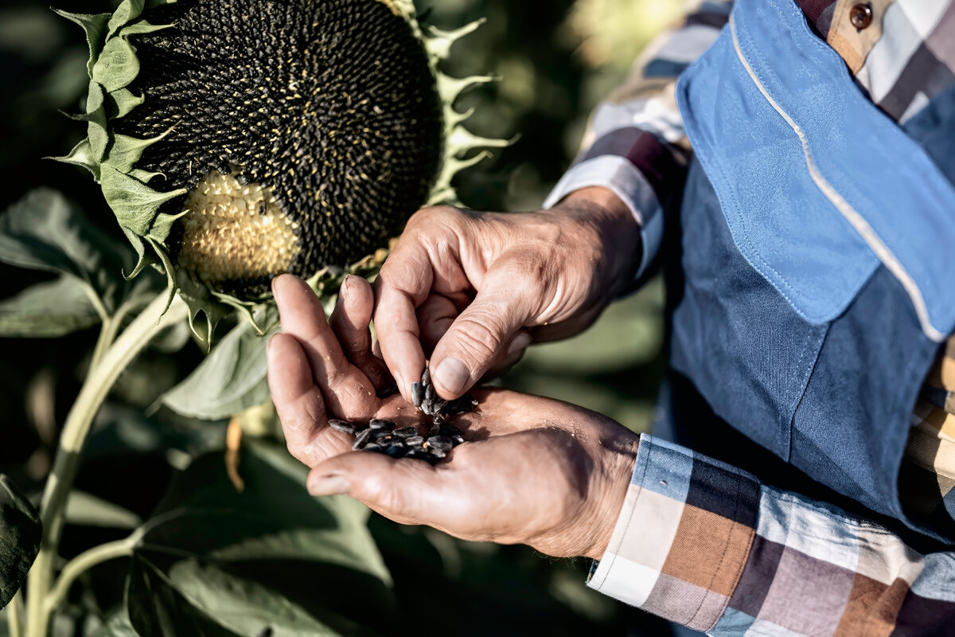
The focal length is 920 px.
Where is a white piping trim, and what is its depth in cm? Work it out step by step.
Location: (850, 210)
Edge pixels: (730, 18), (941, 341)
Span in pixels = √((941 − 730)² + (341 − 18)²) = 386 px
Physical span ≈ 17.0 cm
Depth = focal length × physical span ÷ span in pixels = 920 × 17.0 ÷ 386 = 40.5 cm
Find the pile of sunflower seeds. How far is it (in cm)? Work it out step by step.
Location: (412, 435)
Edge pixels: (353, 442), (476, 406)
Span in pixels = √((476 − 353)² + (442 − 406)²) = 128 px
Physical span ≈ 6.5 cm
Depth = focal length × physical span ÷ span in pixels = 920 × 6.5 ÷ 128 = 46.7 cm
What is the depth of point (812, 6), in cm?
44.8
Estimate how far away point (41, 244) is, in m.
0.598
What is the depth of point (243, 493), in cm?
60.5
